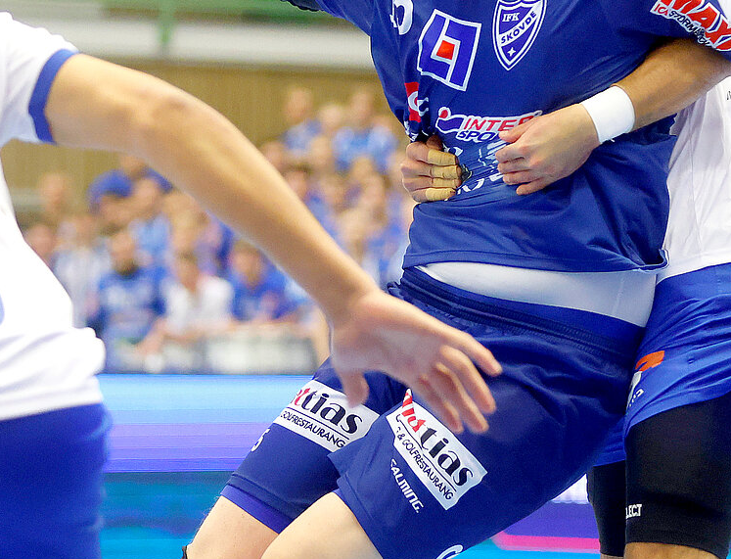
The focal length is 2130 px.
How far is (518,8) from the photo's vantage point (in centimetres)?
445

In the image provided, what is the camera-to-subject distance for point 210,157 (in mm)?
3123

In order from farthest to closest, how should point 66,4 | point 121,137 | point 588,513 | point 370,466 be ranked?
1. point 66,4
2. point 588,513
3. point 370,466
4. point 121,137

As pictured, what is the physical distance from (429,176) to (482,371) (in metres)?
0.50

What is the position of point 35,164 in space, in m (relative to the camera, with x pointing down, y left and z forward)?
(-0.92, 2.65, 17.40)

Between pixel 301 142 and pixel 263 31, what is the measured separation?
2.12 m

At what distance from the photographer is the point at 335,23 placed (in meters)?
18.8

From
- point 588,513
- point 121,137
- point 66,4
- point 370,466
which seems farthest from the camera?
point 66,4

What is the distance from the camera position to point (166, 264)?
15393 millimetres

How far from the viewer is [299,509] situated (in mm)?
4426

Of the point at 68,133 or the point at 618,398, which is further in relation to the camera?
the point at 618,398

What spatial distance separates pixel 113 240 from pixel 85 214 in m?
0.84

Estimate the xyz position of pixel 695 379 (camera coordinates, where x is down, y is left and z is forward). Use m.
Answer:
(0.20, -0.66, 4.23)

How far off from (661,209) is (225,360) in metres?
9.97

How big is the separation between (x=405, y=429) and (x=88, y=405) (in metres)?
1.13

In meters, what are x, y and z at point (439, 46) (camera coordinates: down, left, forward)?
(-0.49, -0.16, 4.52)

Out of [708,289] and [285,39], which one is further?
[285,39]

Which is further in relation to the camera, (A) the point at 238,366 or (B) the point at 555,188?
(A) the point at 238,366

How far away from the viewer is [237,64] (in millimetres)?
18783

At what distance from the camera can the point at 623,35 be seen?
4.45m

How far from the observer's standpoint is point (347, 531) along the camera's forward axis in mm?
4083

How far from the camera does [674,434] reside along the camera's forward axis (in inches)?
165

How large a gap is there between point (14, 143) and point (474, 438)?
13.6 metres
